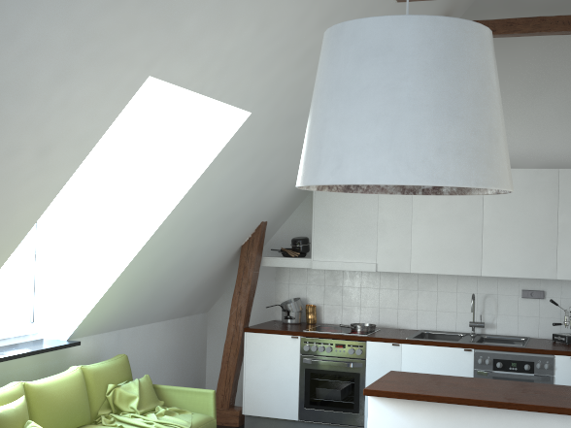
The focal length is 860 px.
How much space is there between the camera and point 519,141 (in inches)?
300

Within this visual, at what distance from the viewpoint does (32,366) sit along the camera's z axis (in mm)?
5872

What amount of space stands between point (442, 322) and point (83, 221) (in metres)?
3.41

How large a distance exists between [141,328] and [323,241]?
1.78 meters

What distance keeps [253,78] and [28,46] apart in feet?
6.82

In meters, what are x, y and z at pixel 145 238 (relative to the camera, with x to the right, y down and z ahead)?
(-0.99, 0.17, 6.05)

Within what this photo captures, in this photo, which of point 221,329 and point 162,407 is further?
point 221,329

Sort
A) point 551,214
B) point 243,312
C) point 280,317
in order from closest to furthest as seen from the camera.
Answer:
point 551,214, point 243,312, point 280,317

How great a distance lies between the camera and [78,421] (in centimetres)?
565

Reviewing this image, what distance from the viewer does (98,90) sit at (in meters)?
4.19

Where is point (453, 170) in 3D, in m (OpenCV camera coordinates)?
(0.48, -0.13, 2.49)

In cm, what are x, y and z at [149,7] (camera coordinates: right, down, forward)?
(-64, -96, 401)

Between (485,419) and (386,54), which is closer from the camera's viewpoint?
(386,54)

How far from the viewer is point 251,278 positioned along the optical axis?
25.5ft

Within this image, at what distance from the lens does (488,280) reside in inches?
302

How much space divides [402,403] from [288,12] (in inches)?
93.5

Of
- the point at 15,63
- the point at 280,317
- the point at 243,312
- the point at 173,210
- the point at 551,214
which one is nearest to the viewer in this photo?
the point at 15,63

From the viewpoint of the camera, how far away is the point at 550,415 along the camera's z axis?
4.59m

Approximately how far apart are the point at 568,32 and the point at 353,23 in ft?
16.6

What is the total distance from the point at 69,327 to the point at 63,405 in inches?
33.8

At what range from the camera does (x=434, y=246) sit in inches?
291

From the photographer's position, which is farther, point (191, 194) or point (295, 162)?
point (295, 162)

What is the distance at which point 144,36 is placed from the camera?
13.6ft
